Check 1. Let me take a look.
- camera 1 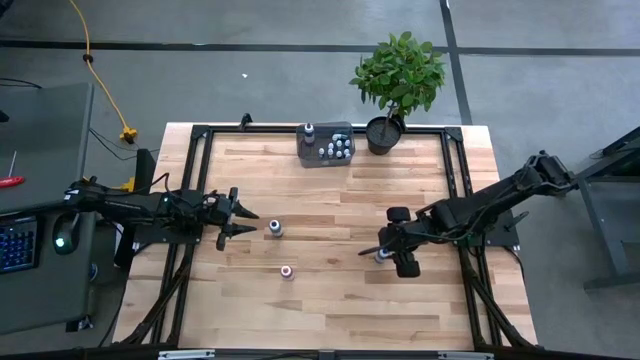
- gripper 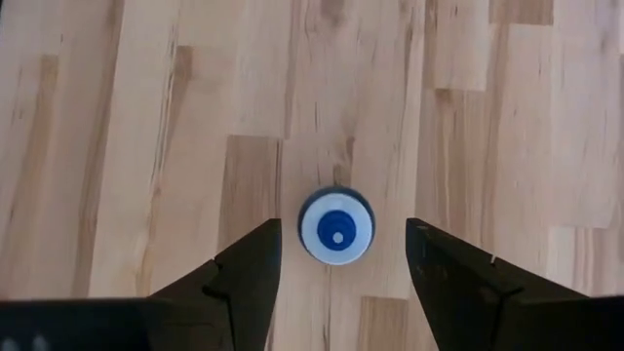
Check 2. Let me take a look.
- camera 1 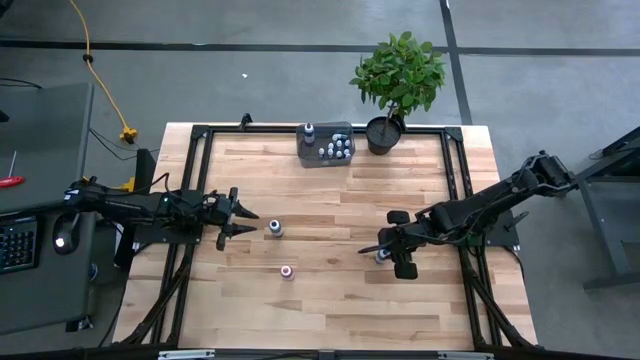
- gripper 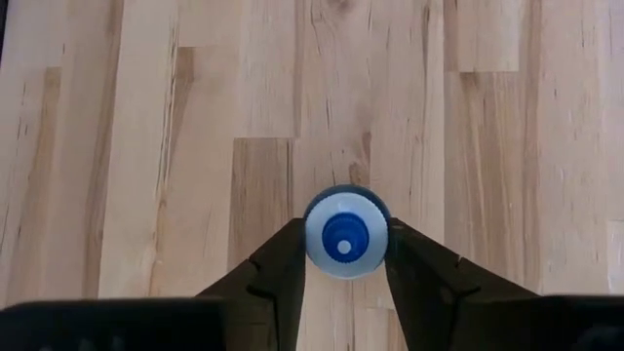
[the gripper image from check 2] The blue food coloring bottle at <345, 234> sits 94 mm from the camera.
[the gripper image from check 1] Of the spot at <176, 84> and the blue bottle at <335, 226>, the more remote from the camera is the spot at <176, 84>.
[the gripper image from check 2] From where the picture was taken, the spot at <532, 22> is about 189 mm away.
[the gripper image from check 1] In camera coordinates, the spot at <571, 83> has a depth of 211 mm.
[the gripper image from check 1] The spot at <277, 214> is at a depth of 213 mm.
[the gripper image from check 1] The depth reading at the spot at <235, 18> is 226 mm.
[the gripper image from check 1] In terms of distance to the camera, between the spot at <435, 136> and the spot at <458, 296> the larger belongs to the spot at <435, 136>.
